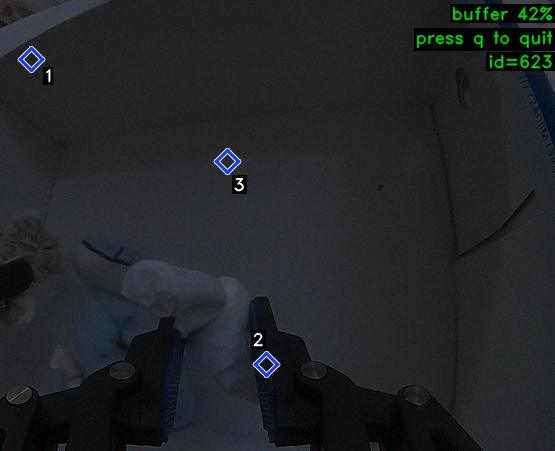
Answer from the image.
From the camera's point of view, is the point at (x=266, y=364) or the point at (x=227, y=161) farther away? point at (x=227, y=161)
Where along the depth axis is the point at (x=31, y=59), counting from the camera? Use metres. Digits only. 0.164
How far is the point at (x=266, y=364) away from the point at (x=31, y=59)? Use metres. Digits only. 0.236
